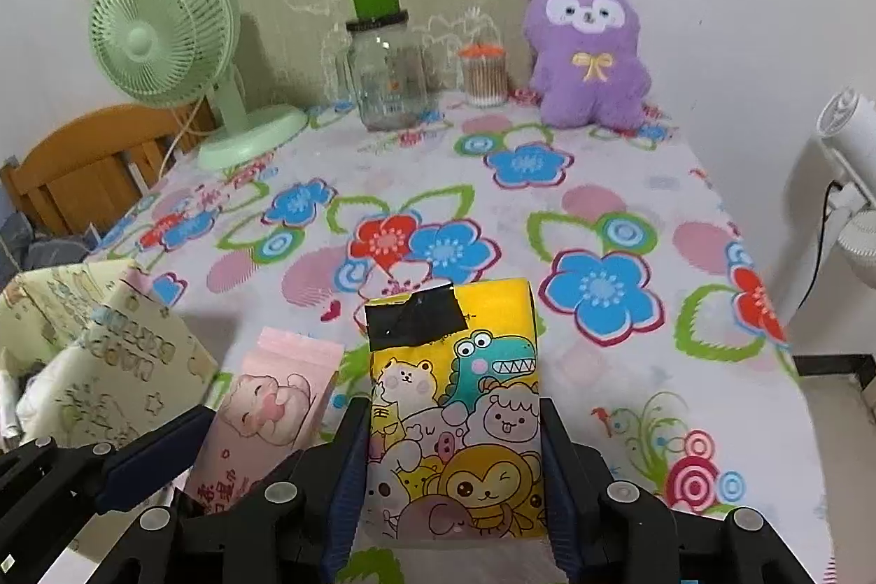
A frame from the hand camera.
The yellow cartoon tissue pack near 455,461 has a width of 0.043m.
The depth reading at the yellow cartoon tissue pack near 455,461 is 0.099m.
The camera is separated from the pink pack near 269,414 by 0.133m.
